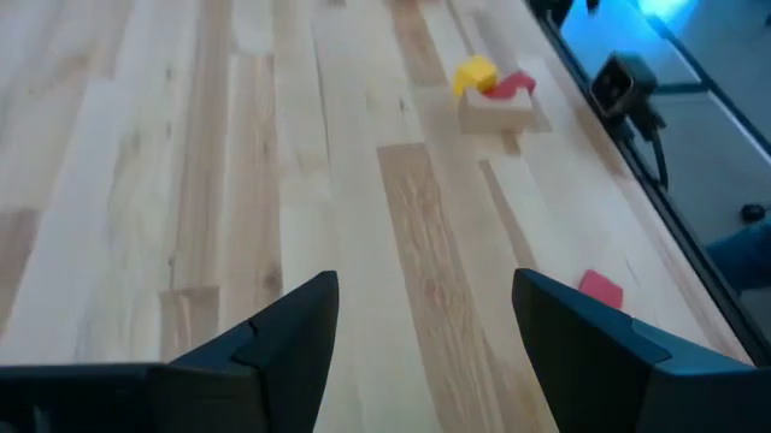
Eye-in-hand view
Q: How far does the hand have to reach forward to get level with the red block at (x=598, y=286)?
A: 6.4 inches.
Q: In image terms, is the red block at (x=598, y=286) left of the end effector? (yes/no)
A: No.
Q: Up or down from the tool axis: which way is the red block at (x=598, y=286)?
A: Down.
